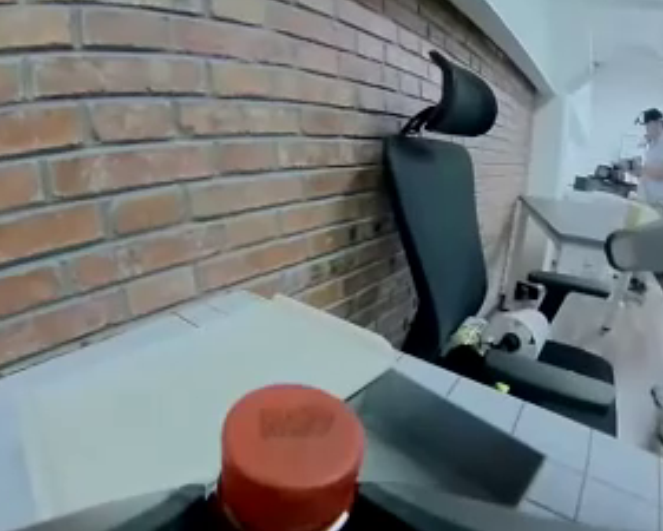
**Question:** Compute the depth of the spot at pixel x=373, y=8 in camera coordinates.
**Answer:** 0.743 meters.

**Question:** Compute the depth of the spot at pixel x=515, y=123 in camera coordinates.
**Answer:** 1.882 meters.

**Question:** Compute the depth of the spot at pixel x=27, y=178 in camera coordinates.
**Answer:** 0.309 meters.

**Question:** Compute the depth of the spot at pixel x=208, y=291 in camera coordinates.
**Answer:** 0.540 meters.

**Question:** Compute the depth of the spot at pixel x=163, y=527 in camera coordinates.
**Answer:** 0.058 meters.

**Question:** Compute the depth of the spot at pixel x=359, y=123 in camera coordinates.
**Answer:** 0.772 meters.

